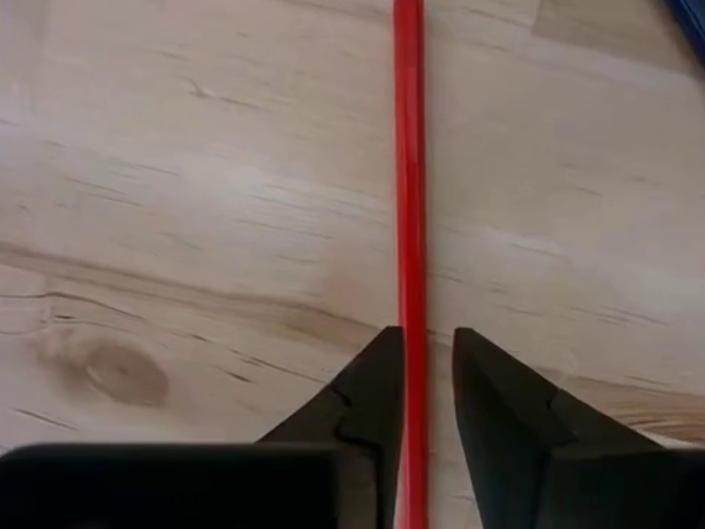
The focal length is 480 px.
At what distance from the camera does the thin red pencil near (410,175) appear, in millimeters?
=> 123 mm
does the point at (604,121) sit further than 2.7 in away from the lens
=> yes
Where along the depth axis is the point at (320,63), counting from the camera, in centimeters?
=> 12.5 cm
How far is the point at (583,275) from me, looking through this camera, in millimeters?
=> 122 mm
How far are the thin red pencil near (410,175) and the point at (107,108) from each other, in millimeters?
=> 84 mm
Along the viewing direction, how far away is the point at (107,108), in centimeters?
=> 13.5 cm
